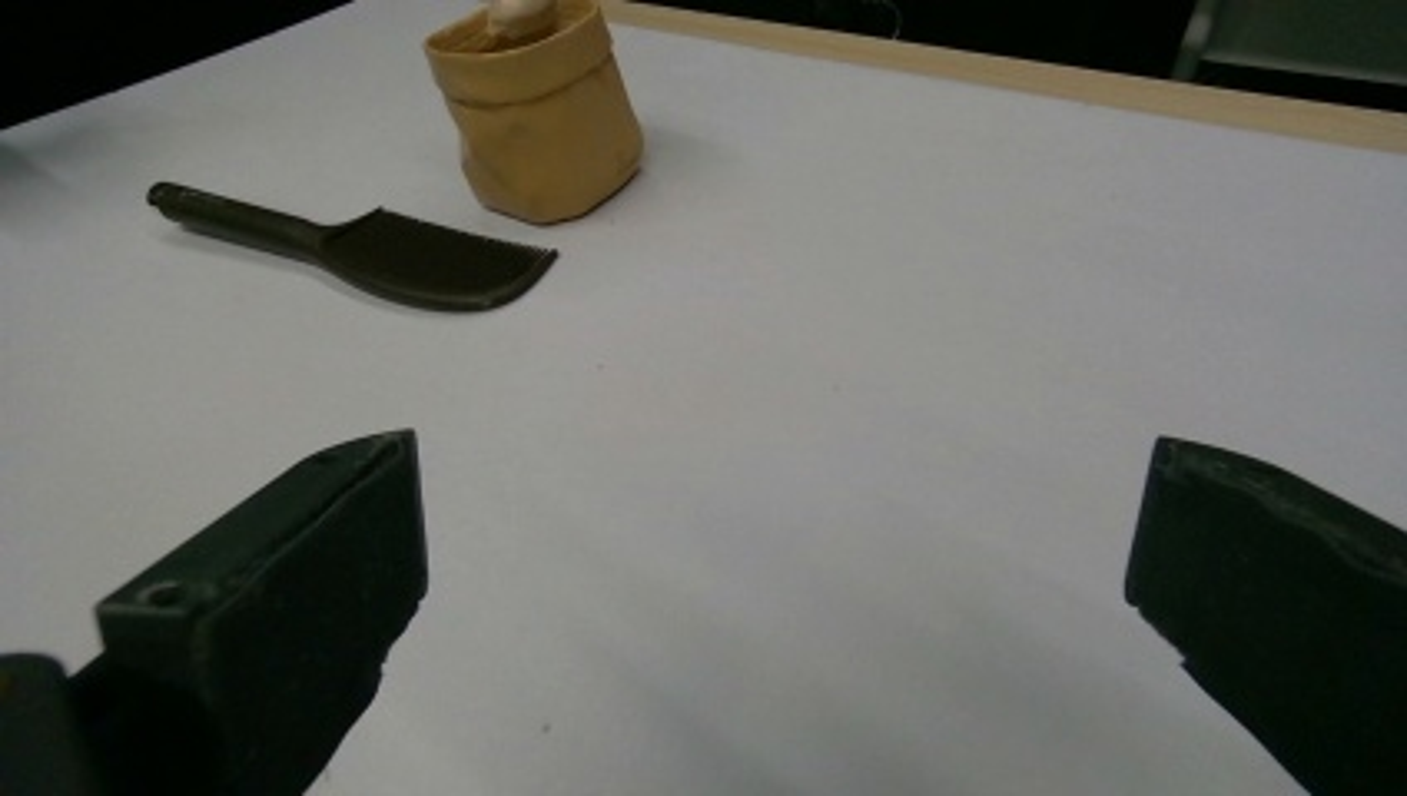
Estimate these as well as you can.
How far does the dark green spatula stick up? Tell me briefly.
The dark green spatula rises 0.019 metres from the table.
